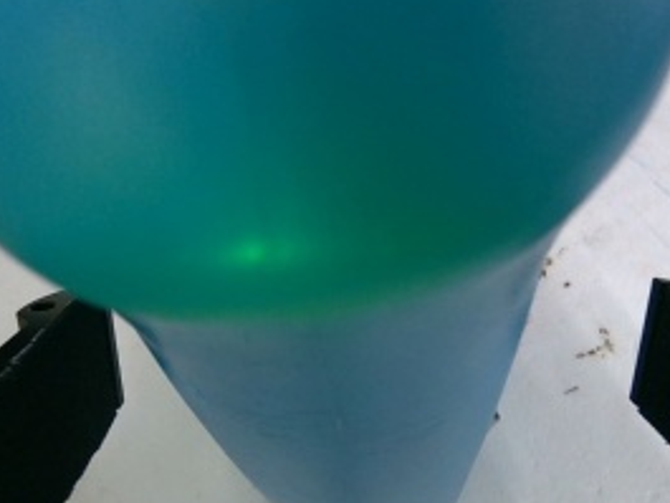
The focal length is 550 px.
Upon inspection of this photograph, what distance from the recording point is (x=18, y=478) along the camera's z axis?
0.066 m

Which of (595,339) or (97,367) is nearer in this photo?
(97,367)

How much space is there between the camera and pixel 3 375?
65 millimetres

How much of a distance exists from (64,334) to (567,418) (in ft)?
0.484

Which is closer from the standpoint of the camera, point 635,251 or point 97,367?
point 97,367

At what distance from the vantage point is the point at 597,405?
6.70 inches

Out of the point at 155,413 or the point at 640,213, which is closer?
the point at 155,413

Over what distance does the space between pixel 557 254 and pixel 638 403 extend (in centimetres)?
10.9

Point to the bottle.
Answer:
(312, 281)

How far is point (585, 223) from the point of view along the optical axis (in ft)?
0.674

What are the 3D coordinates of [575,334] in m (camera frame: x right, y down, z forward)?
(0.079, 0.028, 0.183)

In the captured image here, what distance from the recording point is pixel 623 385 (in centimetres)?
17.3

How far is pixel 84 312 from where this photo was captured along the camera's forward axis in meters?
0.087

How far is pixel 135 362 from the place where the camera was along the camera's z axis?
0.192 m

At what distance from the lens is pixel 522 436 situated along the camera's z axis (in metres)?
0.167

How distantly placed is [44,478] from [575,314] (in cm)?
16.7

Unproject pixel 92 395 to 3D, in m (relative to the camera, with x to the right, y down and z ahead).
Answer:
(-0.040, 0.024, 0.088)
